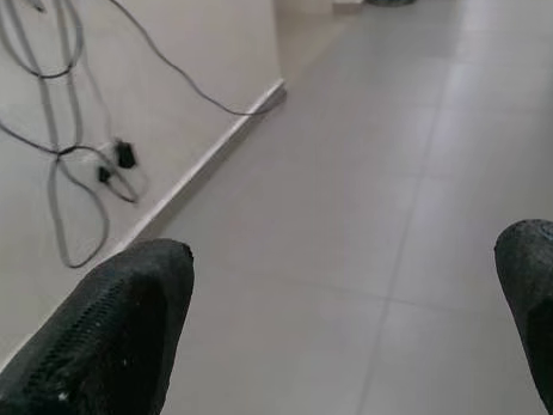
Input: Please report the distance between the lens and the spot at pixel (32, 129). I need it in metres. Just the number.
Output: 0.887
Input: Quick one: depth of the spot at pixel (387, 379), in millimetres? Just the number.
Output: 903
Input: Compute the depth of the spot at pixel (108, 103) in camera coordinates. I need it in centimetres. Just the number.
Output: 104.6
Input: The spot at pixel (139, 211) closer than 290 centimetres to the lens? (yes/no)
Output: Yes
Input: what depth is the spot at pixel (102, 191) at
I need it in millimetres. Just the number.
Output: 1076
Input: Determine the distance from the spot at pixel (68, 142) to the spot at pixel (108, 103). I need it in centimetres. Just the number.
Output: 13.2
